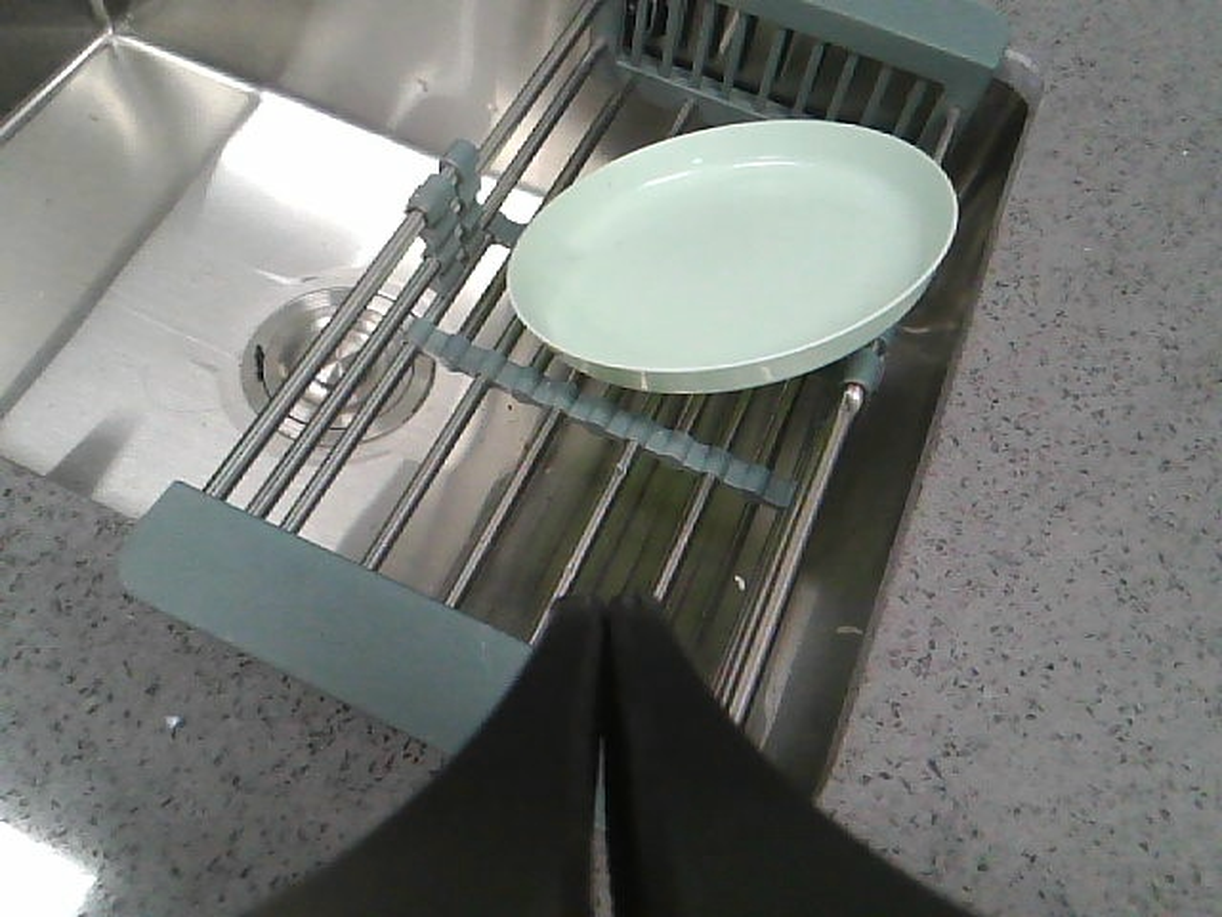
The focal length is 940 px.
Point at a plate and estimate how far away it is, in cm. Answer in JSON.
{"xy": [736, 256], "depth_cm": 41.2}
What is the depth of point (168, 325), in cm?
55.5
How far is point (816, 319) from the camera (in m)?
0.36
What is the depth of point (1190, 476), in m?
0.32
